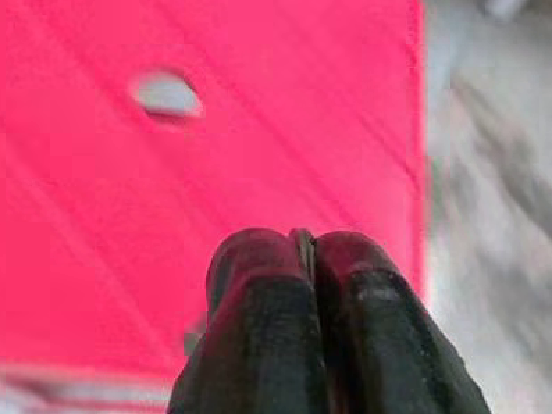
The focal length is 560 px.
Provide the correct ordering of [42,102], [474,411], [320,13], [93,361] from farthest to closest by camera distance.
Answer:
[320,13]
[42,102]
[93,361]
[474,411]

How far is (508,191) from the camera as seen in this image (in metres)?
0.825

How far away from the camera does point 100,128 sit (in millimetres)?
259

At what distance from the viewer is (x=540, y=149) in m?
0.856

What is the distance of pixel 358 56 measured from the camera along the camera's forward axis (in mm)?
298

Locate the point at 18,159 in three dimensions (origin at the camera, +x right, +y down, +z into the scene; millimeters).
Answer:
(-114, -21, 249)

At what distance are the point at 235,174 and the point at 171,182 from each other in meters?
0.029

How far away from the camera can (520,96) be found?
882mm

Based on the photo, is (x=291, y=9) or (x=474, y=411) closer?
(x=474, y=411)

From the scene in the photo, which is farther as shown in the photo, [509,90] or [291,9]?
[509,90]

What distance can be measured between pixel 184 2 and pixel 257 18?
0.038 m

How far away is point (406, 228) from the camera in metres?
0.267

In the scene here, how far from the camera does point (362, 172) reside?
27.3 centimetres

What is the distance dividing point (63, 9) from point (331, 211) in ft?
0.540

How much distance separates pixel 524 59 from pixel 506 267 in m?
0.349

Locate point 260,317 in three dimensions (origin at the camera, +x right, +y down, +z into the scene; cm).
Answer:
(-0.2, 1.2, 6.1)

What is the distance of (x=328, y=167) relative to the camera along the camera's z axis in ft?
0.890

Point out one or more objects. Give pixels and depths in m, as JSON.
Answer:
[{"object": "keys", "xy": [303, 238], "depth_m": 0.093}, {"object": "red plastic stool", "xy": [107, 175], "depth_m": 0.251}]
